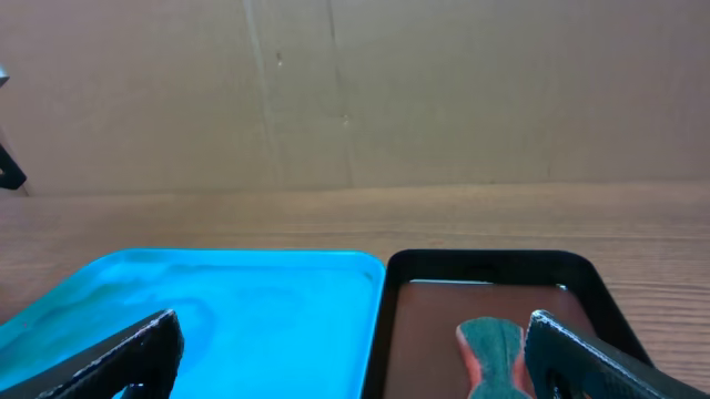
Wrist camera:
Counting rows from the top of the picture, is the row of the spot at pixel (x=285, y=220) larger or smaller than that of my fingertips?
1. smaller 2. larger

1. smaller

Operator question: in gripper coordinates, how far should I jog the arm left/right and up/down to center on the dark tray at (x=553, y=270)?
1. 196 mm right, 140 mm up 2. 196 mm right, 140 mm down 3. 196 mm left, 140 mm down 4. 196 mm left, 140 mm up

2. 196 mm right, 140 mm down

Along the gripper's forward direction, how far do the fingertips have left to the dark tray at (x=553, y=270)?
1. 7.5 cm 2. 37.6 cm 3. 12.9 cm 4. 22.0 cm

4. 22.0 cm

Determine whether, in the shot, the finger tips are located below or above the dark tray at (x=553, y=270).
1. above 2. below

2. below

